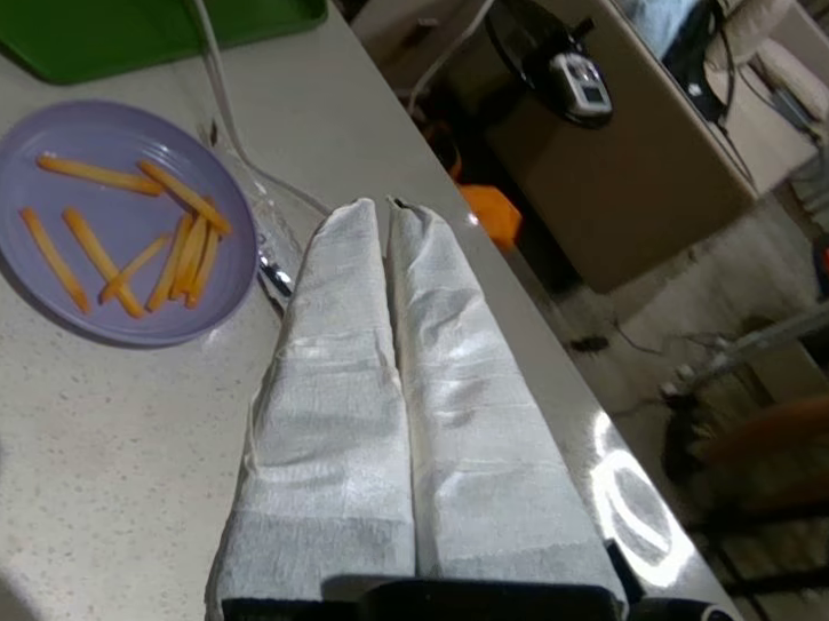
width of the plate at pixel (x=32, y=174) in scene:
18.7 cm
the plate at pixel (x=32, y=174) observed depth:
48.6 cm
